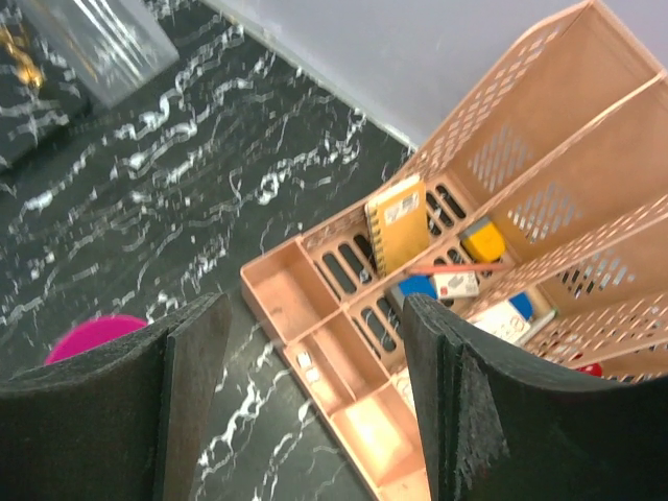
Which of the blue eraser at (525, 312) or the yellow spiral notebook survives longer if the picture is cropped downward from its top?
The blue eraser
To put the yellow spiral notebook on the opposite side of the blue eraser in the camera's view, should it be moved right or left?
Right
To push the blue eraser toward the yellow spiral notebook, should I put my hand on the right or left side of the blue eraser, as seen from the camera?
Right
